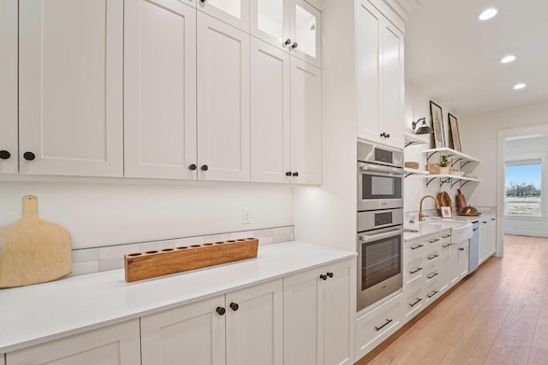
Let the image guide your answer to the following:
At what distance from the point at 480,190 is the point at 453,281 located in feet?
9.76

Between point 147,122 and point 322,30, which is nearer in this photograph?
point 147,122

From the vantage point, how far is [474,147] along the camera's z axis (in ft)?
17.3

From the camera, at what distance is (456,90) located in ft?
13.1

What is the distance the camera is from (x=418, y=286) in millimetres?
2473

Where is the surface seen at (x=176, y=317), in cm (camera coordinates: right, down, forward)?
(-38, 53, 99)

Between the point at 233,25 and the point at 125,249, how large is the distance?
1428 mm

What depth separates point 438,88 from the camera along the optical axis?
12.9ft

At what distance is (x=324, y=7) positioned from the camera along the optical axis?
1.99 metres

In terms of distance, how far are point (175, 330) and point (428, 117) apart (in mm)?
4646

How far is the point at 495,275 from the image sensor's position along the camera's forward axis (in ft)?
12.7

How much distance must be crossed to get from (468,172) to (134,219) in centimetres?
621

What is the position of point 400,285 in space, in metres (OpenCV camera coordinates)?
(1.09, 0.89, 2.18)

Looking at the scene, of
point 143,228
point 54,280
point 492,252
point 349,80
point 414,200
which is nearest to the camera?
point 54,280

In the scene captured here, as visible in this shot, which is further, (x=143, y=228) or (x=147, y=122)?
(x=143, y=228)

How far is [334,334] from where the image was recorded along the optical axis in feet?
5.31

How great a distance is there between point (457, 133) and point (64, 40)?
20.2 ft

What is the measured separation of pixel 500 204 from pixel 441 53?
12.0 feet

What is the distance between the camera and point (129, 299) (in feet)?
3.28

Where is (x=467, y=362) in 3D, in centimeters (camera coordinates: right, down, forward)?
(148, 138, 192)

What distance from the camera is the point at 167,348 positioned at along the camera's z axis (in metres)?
0.97

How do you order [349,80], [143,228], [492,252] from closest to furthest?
[143,228] → [349,80] → [492,252]

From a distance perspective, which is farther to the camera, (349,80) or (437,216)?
(437,216)
